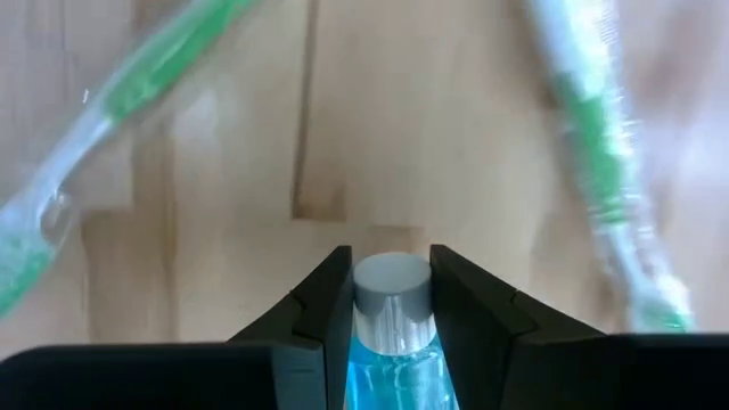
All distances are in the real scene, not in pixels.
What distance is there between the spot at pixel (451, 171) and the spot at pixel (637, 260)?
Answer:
85 mm
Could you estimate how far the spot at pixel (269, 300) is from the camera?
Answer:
119 mm
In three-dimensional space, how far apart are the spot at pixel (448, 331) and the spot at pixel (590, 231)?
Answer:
84 mm
